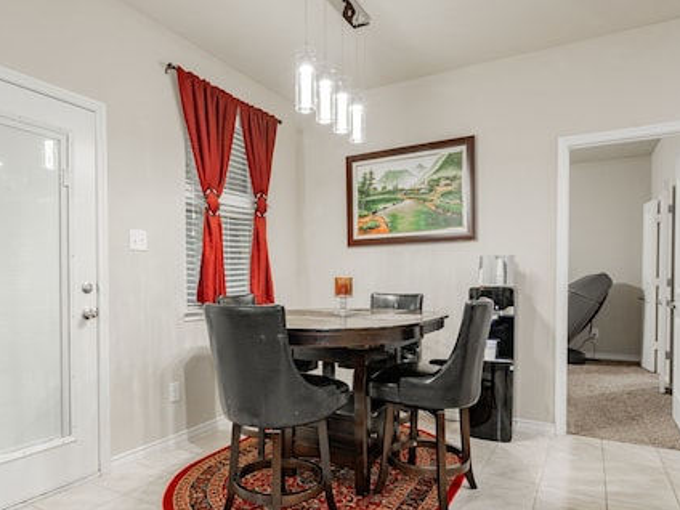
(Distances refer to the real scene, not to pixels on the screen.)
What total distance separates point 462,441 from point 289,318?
114cm

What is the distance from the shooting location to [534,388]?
3381 mm

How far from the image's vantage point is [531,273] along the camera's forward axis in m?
3.43

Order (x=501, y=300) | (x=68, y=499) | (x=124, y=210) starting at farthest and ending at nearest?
(x=501, y=300) > (x=124, y=210) > (x=68, y=499)

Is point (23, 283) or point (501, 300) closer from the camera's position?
point (23, 283)

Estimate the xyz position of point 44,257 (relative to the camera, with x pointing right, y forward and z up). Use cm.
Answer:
(-153, 230, -2)

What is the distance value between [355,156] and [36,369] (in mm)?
2927

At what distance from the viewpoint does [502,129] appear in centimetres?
359

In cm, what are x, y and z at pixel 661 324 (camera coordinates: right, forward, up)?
(328, 486, -73)

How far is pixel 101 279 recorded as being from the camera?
255cm

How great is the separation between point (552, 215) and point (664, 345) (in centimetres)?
247

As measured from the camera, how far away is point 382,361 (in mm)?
3152

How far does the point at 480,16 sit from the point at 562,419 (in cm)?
276

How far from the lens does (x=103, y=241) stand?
258cm

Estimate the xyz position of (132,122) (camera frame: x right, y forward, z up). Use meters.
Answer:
(-1.28, 2.82, 0.80)

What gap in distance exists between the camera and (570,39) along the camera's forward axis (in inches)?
132

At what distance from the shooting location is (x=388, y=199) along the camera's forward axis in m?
3.98

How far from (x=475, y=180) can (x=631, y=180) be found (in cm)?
390

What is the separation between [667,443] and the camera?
3095 mm

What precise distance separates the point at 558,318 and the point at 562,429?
31.1 inches

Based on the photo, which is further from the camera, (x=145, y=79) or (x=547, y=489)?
(x=145, y=79)

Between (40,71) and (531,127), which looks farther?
(531,127)

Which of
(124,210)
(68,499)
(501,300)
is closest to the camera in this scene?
(68,499)
